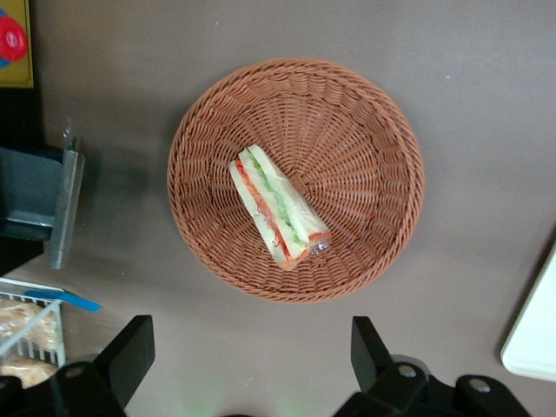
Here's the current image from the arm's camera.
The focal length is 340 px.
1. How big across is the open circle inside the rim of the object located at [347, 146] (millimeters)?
272
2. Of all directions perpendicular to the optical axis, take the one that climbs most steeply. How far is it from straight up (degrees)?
68
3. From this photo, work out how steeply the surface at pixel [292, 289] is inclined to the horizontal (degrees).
64
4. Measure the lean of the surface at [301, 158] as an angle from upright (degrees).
87
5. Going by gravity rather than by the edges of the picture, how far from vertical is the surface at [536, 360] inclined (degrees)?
87
